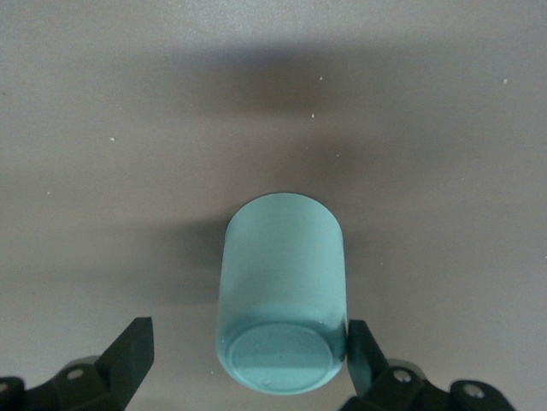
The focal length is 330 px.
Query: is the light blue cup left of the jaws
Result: No.
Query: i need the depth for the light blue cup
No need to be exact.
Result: 13 cm.
